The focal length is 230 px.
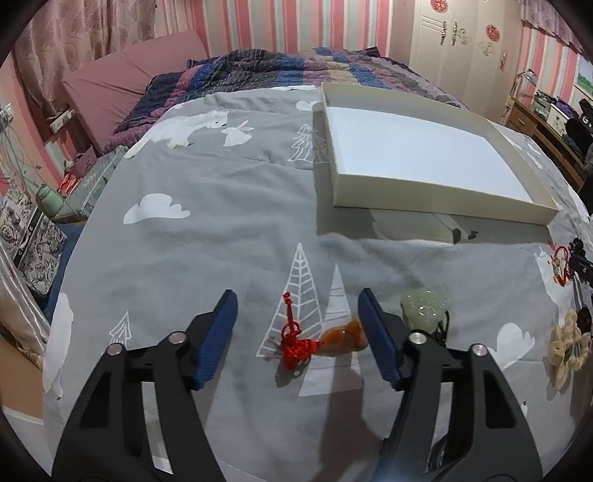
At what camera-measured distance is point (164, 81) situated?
3.525 ft

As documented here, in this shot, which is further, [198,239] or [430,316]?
[198,239]

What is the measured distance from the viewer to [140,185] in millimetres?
207

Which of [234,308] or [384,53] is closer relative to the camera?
[234,308]

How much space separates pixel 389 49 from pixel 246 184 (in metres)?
3.01

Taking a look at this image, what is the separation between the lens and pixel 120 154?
34.27 inches

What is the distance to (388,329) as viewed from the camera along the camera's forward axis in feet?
0.26

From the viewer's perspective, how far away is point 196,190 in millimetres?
197

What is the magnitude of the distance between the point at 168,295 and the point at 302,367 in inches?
3.95

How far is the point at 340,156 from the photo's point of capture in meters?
0.23

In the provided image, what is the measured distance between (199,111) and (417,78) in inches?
68.66

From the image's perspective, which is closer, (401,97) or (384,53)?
(401,97)

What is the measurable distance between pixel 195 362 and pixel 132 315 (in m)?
0.10

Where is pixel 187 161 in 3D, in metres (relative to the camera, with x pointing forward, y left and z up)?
(0.229, 0.122, 0.085)

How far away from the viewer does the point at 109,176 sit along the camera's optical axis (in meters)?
0.80

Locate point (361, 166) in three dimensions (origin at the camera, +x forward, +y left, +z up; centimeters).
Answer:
(21.8, -6.5, 7.1)

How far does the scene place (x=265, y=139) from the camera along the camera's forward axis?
0.814ft

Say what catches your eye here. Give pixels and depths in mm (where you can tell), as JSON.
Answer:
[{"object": "pale green jade pendant", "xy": [424, 306], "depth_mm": 130}, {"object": "red knotted cord", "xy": [297, 345]}, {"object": "grey printed quilt", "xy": [222, 230], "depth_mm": 169}, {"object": "orange pendant", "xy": [343, 336], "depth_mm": 123}]
